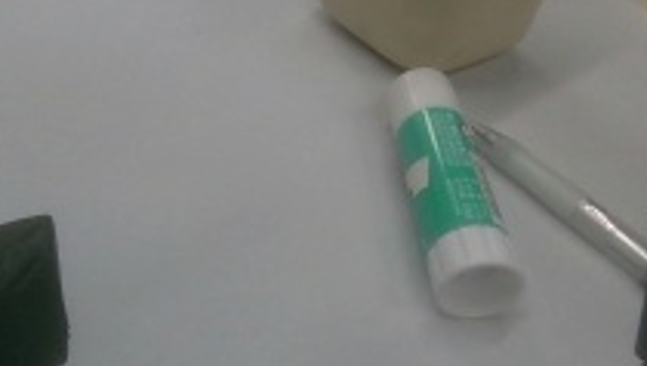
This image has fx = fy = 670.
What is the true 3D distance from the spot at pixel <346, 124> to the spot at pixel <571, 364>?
118 mm
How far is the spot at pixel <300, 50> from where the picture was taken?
295 mm
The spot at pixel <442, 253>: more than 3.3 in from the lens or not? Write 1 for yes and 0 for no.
1
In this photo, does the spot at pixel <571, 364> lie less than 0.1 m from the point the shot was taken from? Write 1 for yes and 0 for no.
0
